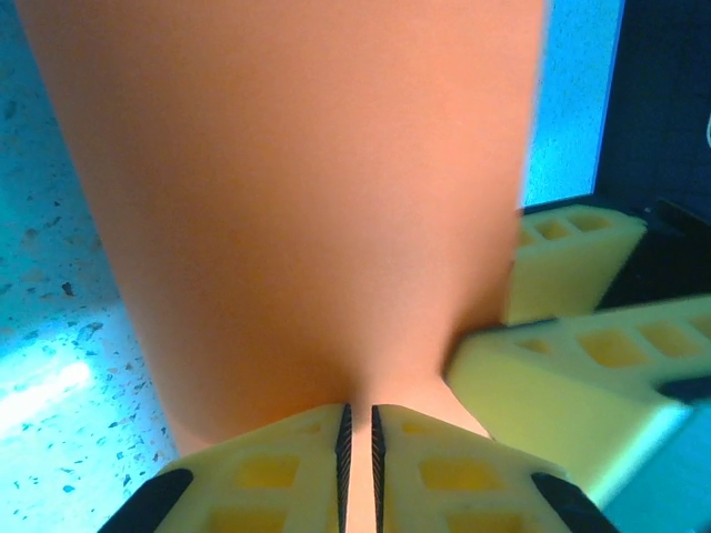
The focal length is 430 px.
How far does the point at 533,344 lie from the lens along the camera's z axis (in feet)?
0.291

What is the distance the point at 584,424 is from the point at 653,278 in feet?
0.231

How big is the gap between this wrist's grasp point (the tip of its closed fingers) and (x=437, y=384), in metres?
0.019

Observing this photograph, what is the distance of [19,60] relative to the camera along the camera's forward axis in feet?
0.274

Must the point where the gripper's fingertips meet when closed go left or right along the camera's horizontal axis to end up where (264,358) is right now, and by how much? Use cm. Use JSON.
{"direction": "left", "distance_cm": 1.9}

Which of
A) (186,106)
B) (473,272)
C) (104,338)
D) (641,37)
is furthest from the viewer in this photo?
(641,37)

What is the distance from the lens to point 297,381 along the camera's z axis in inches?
3.46

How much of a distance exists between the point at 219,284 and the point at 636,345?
0.265ft

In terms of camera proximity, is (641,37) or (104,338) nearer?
(104,338)

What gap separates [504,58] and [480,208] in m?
0.025

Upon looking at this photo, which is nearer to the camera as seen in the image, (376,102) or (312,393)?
(376,102)

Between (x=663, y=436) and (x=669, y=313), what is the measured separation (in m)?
0.027

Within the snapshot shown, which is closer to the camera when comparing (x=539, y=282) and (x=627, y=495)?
(x=627, y=495)

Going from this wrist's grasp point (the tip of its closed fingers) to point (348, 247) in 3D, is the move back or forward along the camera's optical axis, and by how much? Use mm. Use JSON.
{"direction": "back", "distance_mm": 17}

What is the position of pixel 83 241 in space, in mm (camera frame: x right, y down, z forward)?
(-63, -6, 100)

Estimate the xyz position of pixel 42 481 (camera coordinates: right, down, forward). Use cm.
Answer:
(-7.6, 5.3, 10.4)

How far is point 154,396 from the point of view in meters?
0.123

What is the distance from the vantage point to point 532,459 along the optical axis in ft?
0.219

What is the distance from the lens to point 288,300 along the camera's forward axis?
80mm

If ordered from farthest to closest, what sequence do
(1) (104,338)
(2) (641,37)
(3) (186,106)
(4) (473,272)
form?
1. (2) (641,37)
2. (1) (104,338)
3. (4) (473,272)
4. (3) (186,106)

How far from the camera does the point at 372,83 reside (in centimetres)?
6.4

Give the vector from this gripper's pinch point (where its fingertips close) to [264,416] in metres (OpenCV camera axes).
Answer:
(-0.021, -0.001, 0.001)

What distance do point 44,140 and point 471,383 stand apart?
103 mm

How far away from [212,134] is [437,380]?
0.068 meters

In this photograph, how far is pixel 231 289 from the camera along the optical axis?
0.080 m

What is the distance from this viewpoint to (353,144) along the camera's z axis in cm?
6.7

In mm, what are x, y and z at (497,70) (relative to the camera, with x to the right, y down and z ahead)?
(23, -32, 70)
